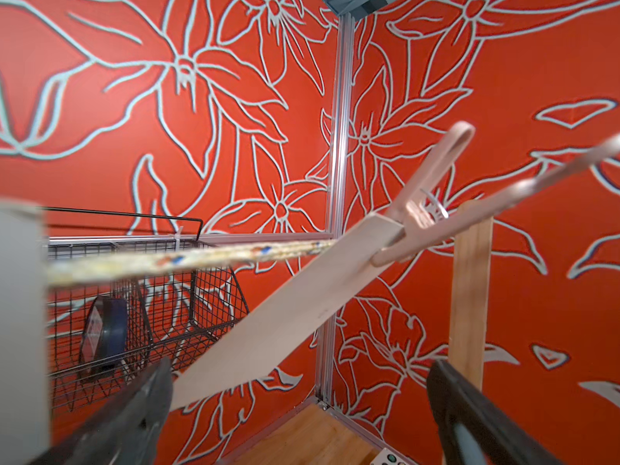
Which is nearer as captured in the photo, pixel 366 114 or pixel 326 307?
pixel 326 307

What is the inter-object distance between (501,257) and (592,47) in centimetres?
32.3

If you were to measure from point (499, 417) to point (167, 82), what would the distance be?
48.7cm

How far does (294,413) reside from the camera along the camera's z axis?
2.094 feet

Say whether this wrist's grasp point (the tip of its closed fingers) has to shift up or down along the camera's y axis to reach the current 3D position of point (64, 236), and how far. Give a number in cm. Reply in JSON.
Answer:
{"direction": "up", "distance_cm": 4.3}

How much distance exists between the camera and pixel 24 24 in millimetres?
270

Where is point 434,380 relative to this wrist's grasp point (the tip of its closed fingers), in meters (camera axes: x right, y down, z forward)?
(0.047, 0.001, -0.002)

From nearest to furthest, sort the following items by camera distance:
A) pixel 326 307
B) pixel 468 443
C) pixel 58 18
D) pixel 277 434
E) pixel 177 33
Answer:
pixel 468 443
pixel 326 307
pixel 58 18
pixel 177 33
pixel 277 434

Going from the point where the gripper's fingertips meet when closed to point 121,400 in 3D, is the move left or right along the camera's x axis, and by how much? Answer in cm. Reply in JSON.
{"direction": "left", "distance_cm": 4.9}

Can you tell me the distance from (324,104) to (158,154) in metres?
0.433

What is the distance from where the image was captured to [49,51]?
0.938ft

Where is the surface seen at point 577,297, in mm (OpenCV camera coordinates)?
(413, 93, 423)

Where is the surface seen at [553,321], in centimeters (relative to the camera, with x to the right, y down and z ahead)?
(39.3, 13.5, 44.2)

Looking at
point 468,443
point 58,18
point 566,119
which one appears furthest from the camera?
point 566,119

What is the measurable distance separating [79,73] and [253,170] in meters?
0.282

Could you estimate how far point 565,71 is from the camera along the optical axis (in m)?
0.420

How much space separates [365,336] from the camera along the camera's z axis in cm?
66.9

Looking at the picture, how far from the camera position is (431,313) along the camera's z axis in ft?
1.857

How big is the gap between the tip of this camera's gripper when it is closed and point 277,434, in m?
0.594

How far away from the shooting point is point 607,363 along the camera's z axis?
1.329ft

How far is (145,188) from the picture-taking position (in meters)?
0.376

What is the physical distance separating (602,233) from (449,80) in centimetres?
35.1

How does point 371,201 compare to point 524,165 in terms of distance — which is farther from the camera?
point 371,201

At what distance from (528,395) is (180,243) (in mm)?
623

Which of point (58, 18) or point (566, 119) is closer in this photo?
point (58, 18)

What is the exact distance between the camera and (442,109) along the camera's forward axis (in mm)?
543

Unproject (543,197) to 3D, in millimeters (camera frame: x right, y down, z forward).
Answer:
(385, -55, 444)
